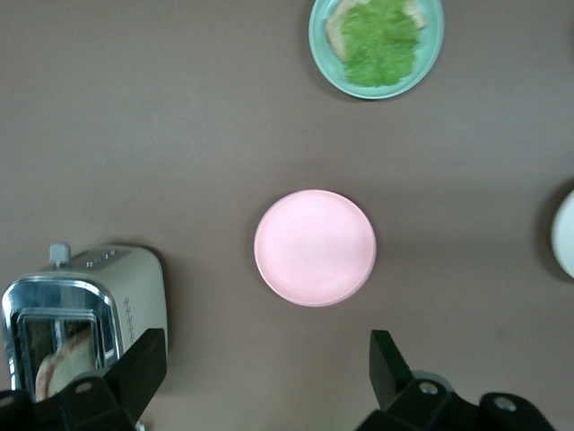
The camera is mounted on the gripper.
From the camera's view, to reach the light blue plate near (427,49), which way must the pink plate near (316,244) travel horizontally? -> right
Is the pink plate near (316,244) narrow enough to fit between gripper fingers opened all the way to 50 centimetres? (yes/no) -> yes
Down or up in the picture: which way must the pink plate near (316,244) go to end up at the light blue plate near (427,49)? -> up
